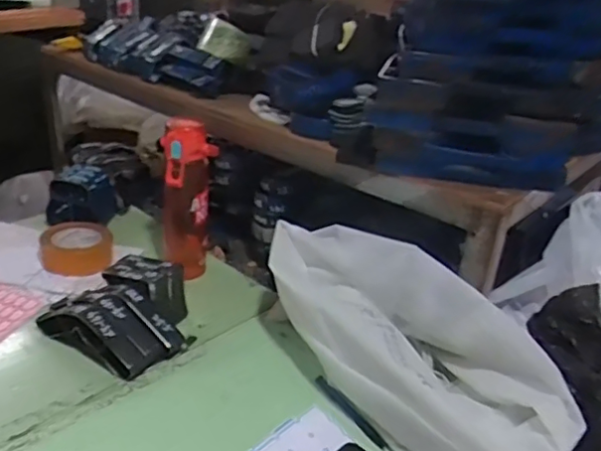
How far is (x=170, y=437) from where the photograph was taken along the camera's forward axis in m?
0.714

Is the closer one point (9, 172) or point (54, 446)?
point (54, 446)

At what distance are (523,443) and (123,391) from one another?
1.576 ft

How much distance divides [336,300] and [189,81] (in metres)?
0.513

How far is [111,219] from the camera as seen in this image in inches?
46.96

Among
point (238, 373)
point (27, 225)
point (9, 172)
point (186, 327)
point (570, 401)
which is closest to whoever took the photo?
point (570, 401)

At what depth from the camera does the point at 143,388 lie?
2.586 ft

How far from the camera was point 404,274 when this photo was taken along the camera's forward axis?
813 millimetres

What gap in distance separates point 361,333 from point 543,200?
0.308 meters

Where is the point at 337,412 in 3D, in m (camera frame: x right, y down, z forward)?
(0.046, 0.239, 0.781)

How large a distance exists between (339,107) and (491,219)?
0.264 metres

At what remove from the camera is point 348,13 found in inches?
38.12

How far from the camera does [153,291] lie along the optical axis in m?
0.876

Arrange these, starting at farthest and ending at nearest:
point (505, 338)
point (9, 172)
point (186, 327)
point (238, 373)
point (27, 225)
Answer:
1. point (9, 172)
2. point (27, 225)
3. point (186, 327)
4. point (238, 373)
5. point (505, 338)

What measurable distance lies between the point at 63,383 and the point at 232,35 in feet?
2.136

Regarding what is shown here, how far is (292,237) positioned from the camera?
0.859 m

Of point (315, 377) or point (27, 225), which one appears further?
point (27, 225)

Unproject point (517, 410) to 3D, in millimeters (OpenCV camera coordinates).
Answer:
(234, 201, 676)

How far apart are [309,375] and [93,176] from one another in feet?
1.877

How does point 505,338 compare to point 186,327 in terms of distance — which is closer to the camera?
point 505,338

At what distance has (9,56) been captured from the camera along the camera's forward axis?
1.829 meters

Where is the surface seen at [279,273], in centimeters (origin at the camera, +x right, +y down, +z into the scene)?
(-2.9, 6.6, 83.9)

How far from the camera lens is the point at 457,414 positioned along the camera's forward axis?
67.1 cm
